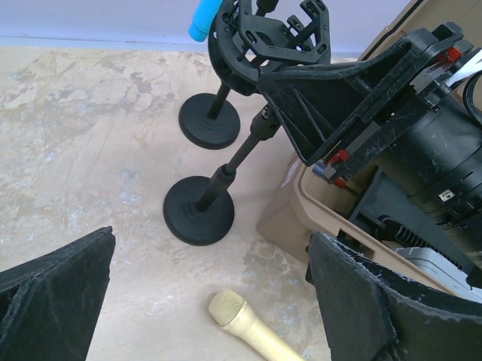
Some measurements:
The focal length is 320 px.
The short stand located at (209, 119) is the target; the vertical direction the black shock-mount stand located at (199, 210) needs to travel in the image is up.
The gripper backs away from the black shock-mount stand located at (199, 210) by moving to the right.
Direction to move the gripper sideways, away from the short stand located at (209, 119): right.
